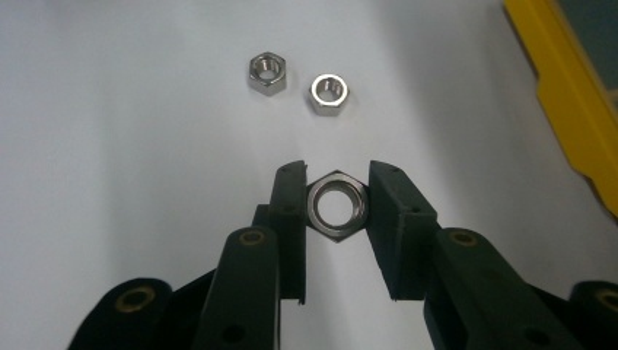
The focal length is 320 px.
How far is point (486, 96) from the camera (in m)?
0.190
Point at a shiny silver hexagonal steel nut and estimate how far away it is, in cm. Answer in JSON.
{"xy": [267, 66], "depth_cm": 18.6}
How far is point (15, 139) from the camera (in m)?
0.175
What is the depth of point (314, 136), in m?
0.180
